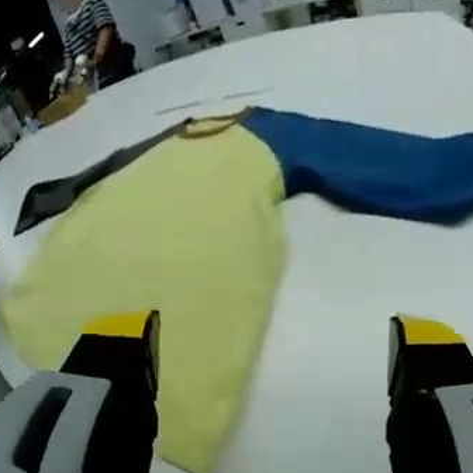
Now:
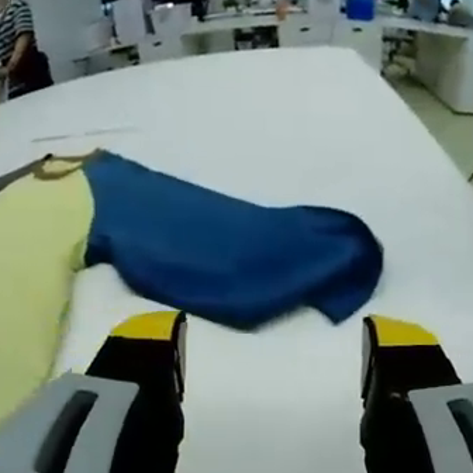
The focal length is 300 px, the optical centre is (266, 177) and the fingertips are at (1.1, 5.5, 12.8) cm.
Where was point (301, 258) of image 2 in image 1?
out of view
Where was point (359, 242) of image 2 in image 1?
out of view
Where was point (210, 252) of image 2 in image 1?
[403, 172]
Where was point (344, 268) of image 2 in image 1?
out of view
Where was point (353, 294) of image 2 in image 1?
out of view
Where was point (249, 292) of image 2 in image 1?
[445, 197]
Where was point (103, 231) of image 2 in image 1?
[299, 165]
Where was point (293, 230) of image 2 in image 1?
[463, 151]
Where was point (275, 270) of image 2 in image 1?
[461, 180]
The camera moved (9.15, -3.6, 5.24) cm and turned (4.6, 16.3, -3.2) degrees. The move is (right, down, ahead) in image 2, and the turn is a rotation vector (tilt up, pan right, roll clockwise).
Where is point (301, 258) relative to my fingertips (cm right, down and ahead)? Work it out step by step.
In image 1: out of view, so can't triangulate
Estimated depth ≈ 20.6 cm
Right of the camera ≈ 2.5 cm
Down from the camera ≈ 5.7 cm
From the fingertips = (right, down, depth) − fingertips = (2.5, 5.7, 20.6) − (1.1, 5.5, 12.8) = (1.4, 0.2, 7.8) cm
Between the fingers? no
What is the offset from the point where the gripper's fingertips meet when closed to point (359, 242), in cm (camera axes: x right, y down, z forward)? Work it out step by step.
In image 1: out of view, so can't triangulate
Estimated depth ≈ 20.1 cm
Right of the camera ≈ 6.6 cm
Down from the camera ≈ 4.6 cm
From the fingertips = (right, down, depth) − fingertips = (6.6, 4.6, 20.1) − (1.1, 5.5, 12.8) = (5.5, -0.9, 7.3) cm
Between the fingers? no
